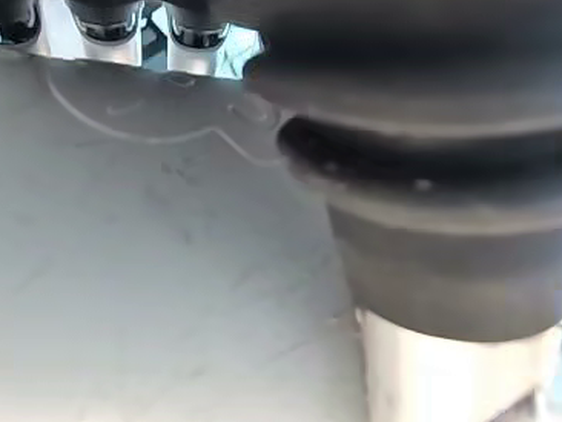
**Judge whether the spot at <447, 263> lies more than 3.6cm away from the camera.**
yes

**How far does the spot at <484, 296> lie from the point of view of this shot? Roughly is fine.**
7cm

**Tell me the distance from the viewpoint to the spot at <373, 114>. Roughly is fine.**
6cm

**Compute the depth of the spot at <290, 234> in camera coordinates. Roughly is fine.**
9cm

